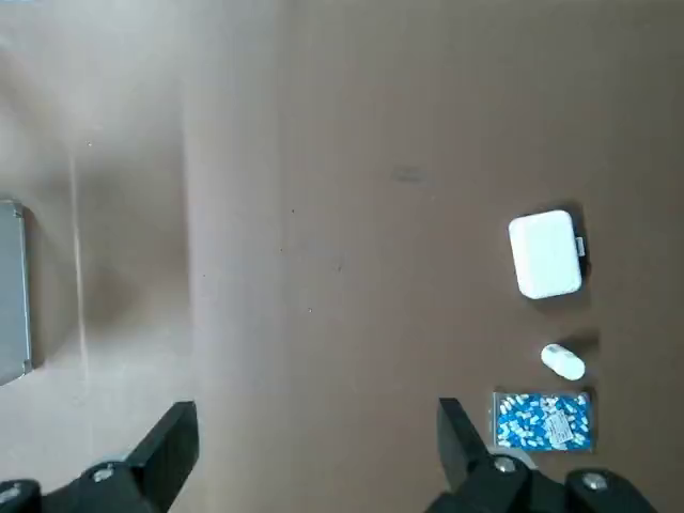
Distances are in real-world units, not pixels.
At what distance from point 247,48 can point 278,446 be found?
557mm

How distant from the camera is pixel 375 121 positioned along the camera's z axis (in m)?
0.56

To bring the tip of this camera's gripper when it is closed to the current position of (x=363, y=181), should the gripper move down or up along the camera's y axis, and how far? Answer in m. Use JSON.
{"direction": "up", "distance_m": 0.160}

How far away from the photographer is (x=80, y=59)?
1.860 ft

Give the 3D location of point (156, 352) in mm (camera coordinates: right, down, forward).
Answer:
(-268, 135, 591)

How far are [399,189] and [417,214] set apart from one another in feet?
0.14

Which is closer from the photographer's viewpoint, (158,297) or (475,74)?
(475,74)

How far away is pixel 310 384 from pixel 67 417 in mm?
363

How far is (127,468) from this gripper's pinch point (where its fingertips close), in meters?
0.07

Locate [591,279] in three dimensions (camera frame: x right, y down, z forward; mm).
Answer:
(339, 29, 562)

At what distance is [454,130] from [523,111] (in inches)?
3.71

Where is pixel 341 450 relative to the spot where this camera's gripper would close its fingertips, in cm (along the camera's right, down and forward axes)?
(0.6, 22.0, 43.3)

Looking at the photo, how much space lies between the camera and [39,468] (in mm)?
609

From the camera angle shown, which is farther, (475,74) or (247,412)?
(247,412)

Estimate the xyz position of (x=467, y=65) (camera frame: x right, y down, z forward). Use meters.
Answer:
(0.166, -0.257, 0.549)

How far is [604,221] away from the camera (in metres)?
0.56

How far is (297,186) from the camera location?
568 millimetres

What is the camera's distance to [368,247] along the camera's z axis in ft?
1.87

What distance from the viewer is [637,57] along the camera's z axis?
0.54m

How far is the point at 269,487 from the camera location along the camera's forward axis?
596 millimetres

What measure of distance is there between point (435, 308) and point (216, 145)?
376 mm

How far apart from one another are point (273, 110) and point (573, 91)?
403 mm

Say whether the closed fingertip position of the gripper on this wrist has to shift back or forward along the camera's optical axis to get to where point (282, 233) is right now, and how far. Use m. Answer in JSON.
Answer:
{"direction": "forward", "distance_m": 0.417}

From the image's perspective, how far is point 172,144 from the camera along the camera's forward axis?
0.57 meters
